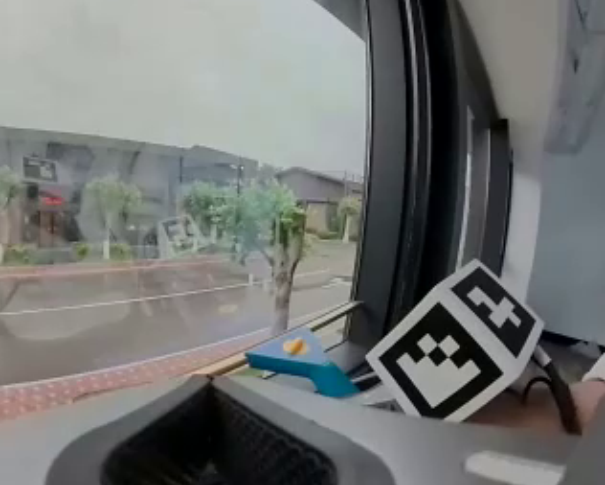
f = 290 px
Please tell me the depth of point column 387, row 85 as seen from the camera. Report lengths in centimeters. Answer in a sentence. It's about 40.4 centimetres away.
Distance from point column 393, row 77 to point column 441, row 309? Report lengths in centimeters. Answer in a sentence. It comes to 36.2 centimetres.
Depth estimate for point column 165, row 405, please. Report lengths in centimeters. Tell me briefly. Somewhere near 7.4 centimetres.
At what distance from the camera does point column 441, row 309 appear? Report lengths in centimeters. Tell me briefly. Estimated at 16.2 centimetres.
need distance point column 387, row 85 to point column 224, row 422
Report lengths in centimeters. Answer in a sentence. I'd say 45.3 centimetres.
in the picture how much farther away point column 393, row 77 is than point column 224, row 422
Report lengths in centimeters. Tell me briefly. Looks like 30.9 centimetres.
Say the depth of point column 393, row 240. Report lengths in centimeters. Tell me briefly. Approximately 41.8 centimetres.
